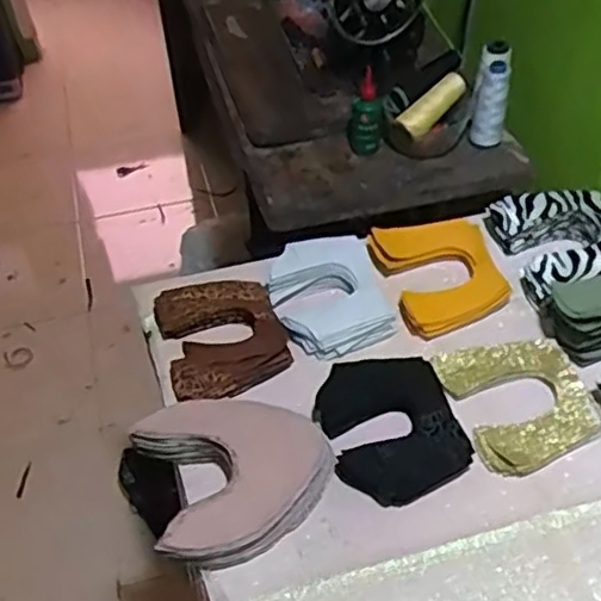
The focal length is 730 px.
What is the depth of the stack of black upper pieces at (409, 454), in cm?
73.5
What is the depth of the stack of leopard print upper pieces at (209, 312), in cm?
82.4
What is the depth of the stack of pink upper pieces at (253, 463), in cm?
69.6
